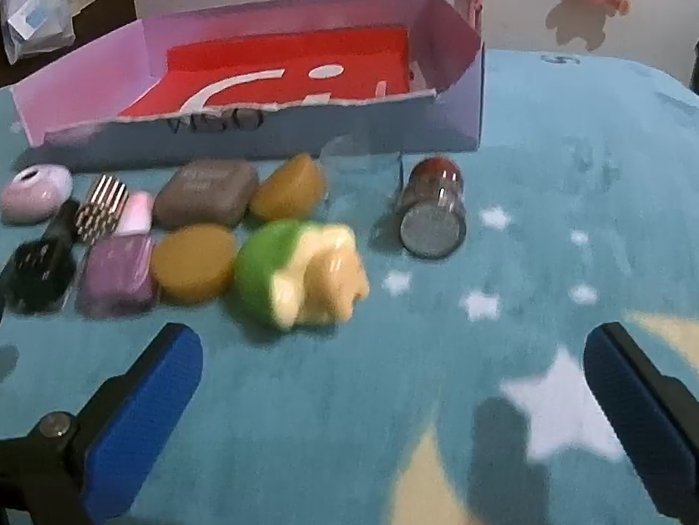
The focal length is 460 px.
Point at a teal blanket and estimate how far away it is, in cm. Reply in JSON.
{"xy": [413, 476], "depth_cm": 11.3}
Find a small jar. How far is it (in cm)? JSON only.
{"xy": [430, 213], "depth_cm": 18.6}
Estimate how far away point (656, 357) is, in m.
0.139
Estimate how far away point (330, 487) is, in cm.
11.0
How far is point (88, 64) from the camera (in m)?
0.328
